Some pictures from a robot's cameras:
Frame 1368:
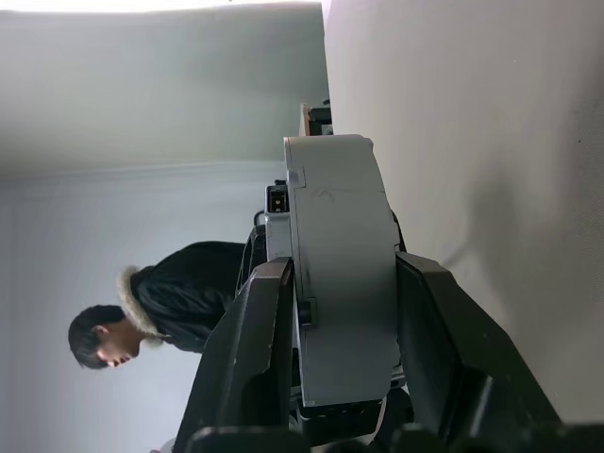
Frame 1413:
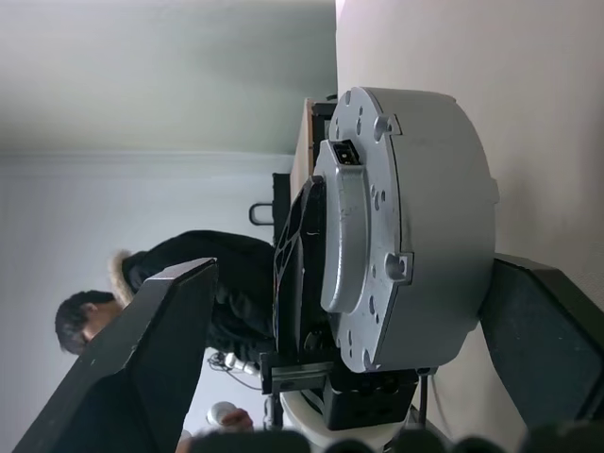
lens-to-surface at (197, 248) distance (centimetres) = 98.1
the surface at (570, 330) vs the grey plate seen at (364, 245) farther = grey plate seen at (364, 245)
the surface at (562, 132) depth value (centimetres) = 15.5
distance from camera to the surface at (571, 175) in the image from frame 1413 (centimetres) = 15.2
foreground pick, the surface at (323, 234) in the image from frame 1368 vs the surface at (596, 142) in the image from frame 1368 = surface at (323, 234) in the image from frame 1368
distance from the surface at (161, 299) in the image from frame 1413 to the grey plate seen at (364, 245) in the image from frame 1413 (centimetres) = 4.9
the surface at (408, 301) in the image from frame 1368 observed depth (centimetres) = 8.4
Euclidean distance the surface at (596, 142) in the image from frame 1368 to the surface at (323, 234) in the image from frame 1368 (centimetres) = 11.0
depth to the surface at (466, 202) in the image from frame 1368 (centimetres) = 22.1
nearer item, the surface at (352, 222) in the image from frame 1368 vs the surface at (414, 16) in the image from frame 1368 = surface at (352, 222) in the image from frame 1368
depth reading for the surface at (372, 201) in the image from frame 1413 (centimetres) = 9.3
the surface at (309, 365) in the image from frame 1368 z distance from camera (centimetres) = 9.7
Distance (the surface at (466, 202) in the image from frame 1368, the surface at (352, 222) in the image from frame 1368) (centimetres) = 15.5
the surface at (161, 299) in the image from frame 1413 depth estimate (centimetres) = 7.0
